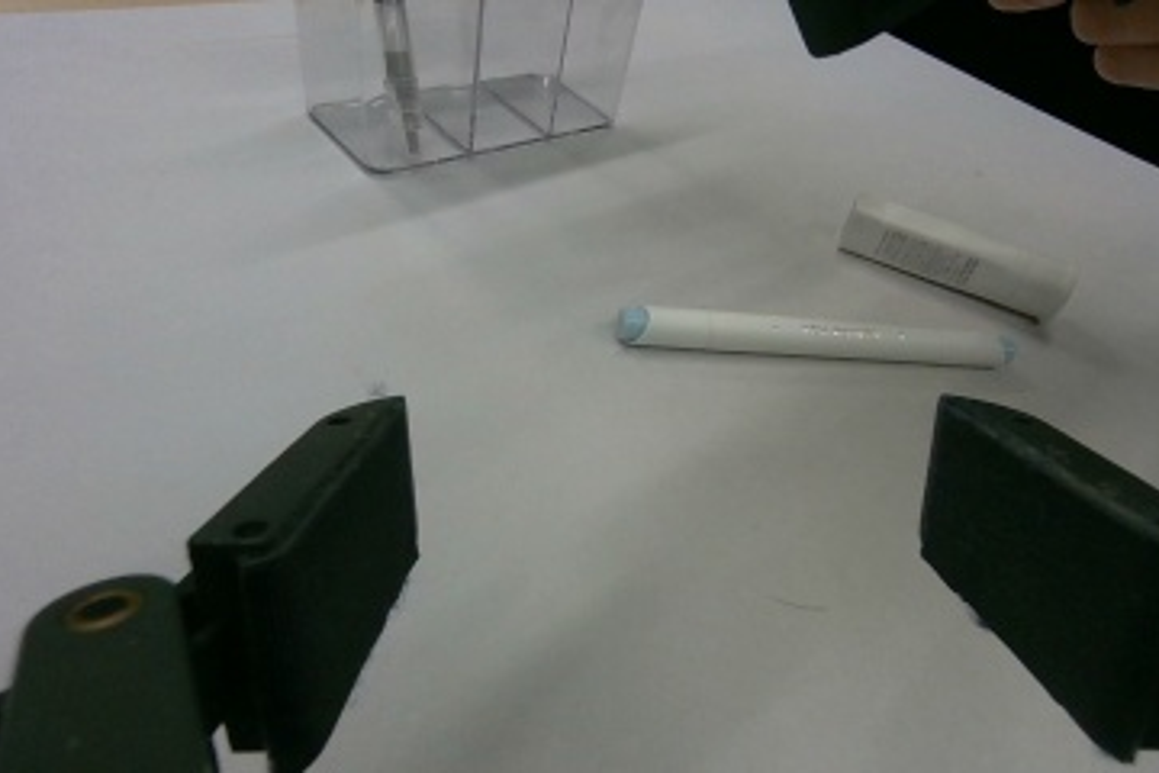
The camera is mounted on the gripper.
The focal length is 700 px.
<question>Teleop here, how wide is the white tube at column 903, row 236 so I can set the jaws?</question>
<answer>2.1 cm</answer>
<question>Work out how long the white tube at column 903, row 236 is.</question>
<answer>8.8 cm</answer>
<question>In three-dimensional space, how far apart are the white marker at column 674, row 330 and the white tube at column 903, row 236?</question>
<answer>12.2 cm</answer>
<question>Identify whichever of the white marker at column 674, row 330 and the white tube at column 903, row 236 lies farther from the camera.</question>
<answer>the white tube</answer>
